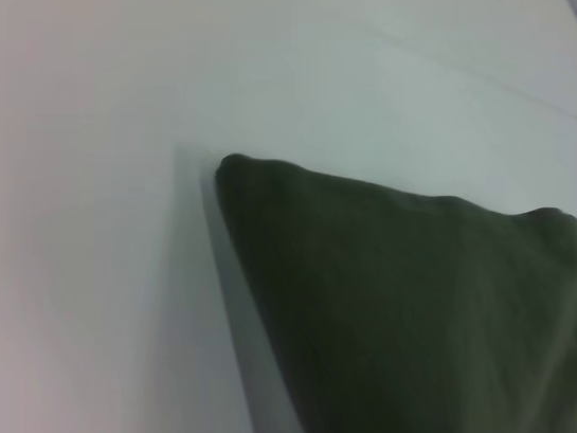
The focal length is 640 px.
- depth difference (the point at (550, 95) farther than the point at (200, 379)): 38cm
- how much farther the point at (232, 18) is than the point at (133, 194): 9cm
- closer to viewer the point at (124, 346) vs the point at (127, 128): the point at (124, 346)
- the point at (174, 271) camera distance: 22cm
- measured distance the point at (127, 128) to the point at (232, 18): 11cm
